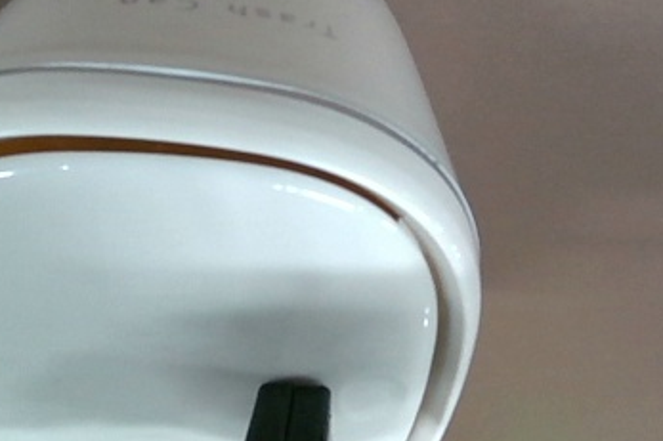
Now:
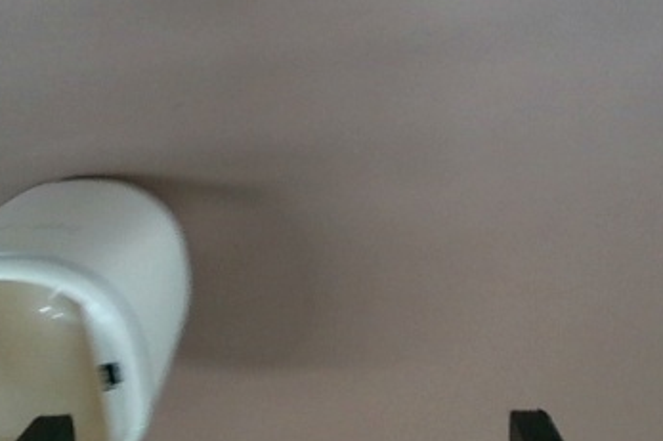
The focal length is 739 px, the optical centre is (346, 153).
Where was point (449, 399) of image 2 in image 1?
out of view
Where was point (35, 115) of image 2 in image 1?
out of view
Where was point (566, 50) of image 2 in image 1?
out of view
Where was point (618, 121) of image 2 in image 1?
out of view
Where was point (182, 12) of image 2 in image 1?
out of view
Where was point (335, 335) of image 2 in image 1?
[590, 259]
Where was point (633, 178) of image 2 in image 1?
out of view
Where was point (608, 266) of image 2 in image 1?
out of view
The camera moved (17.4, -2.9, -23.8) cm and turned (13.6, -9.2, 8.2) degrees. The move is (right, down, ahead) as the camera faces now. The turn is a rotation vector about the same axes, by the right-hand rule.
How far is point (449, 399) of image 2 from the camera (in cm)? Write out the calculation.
Match in image 1: out of view, so can't triangulate
Depth by eye: about 53.4 cm
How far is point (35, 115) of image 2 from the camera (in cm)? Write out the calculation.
Match in image 1: out of view, so can't triangulate
Depth by eye: about 47.5 cm
